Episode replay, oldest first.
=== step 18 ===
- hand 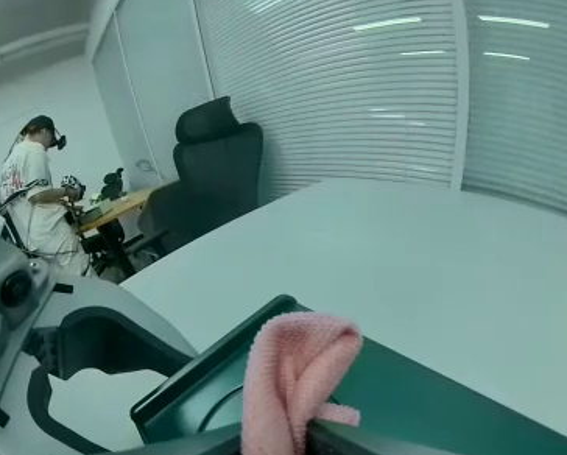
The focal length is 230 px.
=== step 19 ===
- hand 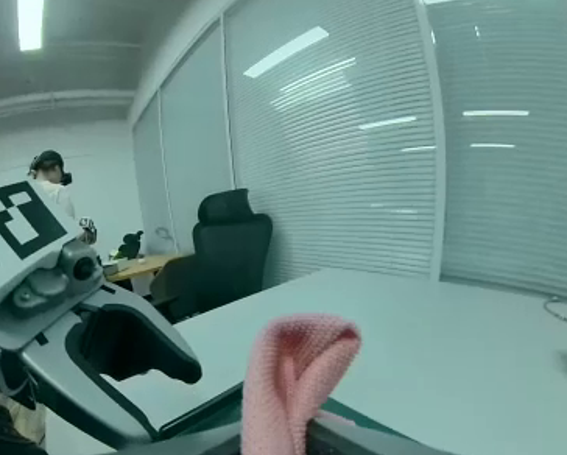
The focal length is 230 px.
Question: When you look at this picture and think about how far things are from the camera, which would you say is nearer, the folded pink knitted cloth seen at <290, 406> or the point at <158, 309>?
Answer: The folded pink knitted cloth seen at <290, 406>

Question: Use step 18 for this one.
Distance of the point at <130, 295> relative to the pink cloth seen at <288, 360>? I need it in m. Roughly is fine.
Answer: 0.11 metres

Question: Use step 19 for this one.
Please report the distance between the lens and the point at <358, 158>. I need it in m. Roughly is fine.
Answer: 0.88 metres

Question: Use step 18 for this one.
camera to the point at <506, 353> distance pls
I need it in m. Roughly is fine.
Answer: 0.15 metres

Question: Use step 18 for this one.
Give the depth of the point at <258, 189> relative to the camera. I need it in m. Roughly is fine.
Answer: 1.11 metres

